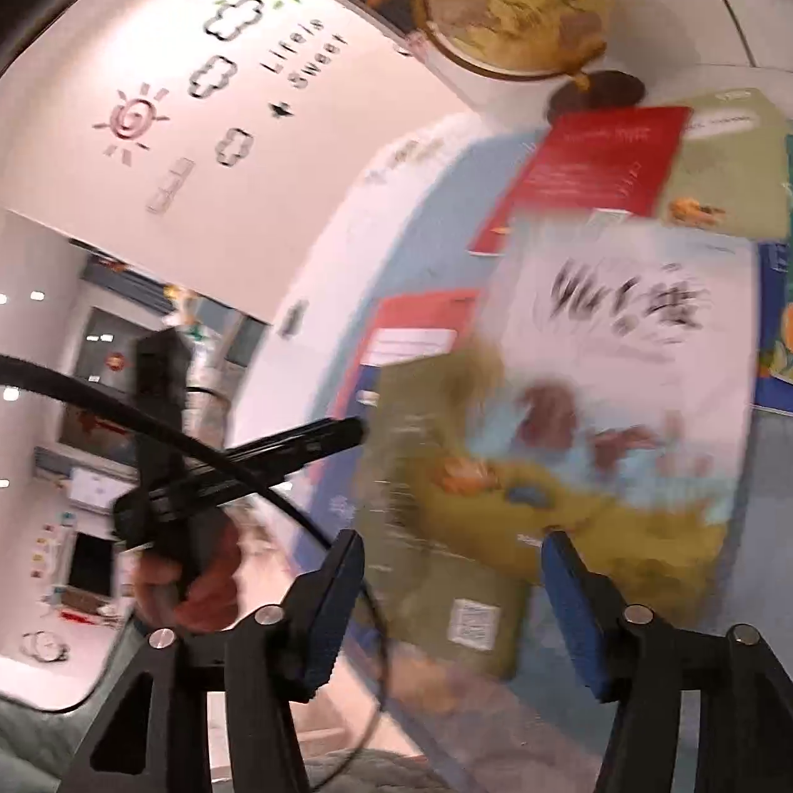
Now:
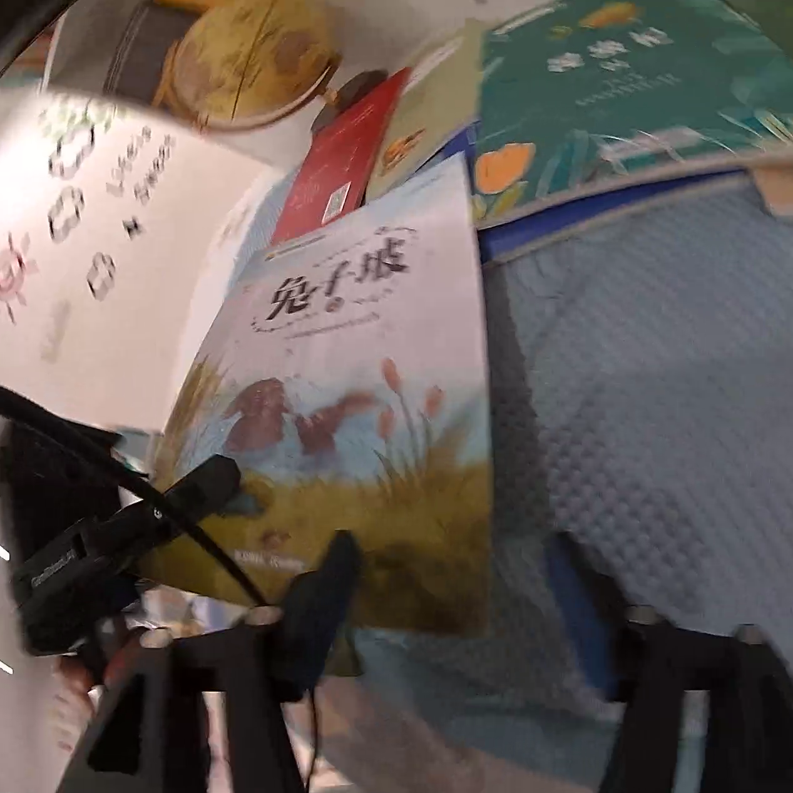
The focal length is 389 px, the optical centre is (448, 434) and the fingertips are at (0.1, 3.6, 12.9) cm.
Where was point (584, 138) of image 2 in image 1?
out of view
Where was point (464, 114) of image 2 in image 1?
[773, 230]
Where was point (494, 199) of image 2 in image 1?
out of view
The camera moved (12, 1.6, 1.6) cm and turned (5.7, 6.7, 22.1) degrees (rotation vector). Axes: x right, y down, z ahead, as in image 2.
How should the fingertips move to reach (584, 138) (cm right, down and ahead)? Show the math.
Match in image 1: out of view, so can't triangulate
Depth ≈ 12.2 cm
Right of the camera ≈ 5.8 cm
Down from the camera ≈ -12.7 cm
Offset = (right, down, depth) - fingertips = (5.8, -12.7, 12.2) - (0.1, 3.6, 12.9) = (5.7, -16.3, -0.7) cm
If I closed now, would that point be between the fingertips? no
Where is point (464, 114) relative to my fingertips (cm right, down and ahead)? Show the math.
Match in image 1: (773, 230)
Lens distortion: too large to triangulate
Depth ≈ 18.8 cm
Right of the camera ≈ 1.0 cm
Down from the camera ≈ -20.8 cm
Offset = (right, down, depth) - fingertips = (1.0, -20.8, 18.8) - (0.1, 3.6, 12.9) = (0.9, -24.4, 5.9) cm
If I closed now, would that point be between the fingertips? no
